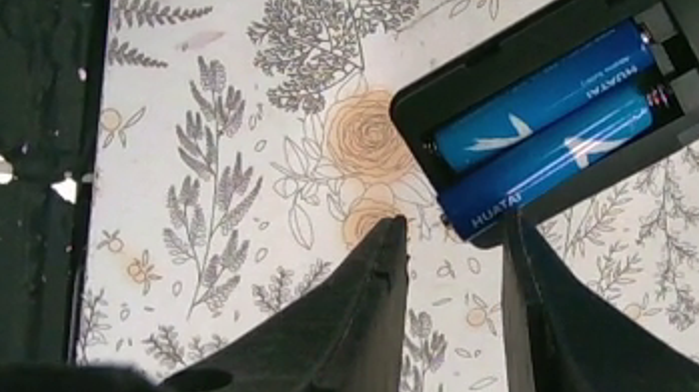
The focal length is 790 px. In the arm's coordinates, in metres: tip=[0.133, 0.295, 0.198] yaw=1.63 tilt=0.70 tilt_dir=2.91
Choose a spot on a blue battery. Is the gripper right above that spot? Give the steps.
Blue battery: at (591, 71)
Where the gripper would land: (451, 228)
Error right in the image ≈ 0.025 m
Error up in the image ≈ 0.031 m
Image right, in the arm's axes = (cos(yaw), sin(yaw)) = (cos(1.63), sin(1.63)) = (-0.059, 0.998)
Image up, in the arm's axes = (-sin(yaw), cos(yaw)) = (-0.998, -0.059)
Move = error right × image right + error up × image up = 0.025 × (-0.059, 0.998) + 0.031 × (-0.998, -0.059) = (-0.032, 0.023) m
Target = tip + move = (0.133, 0.295) + (-0.032, 0.023) = (0.101, 0.318) m
Distance to move = √((-0.032)² + 0.023²) = 0.039 m
Lined up (within 0.02 m)? 0.039 ≥ 0.02, so no
